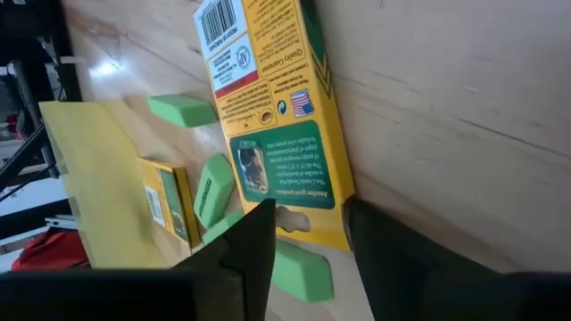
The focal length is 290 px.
Should someone who says the eraser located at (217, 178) appears left of the gripper in the wrist camera view be corrected?
No.
Which direction, left or right, in the camera's frame, would you tell someone to slide the gripper so it sits level with the eraser side to side?
Left.
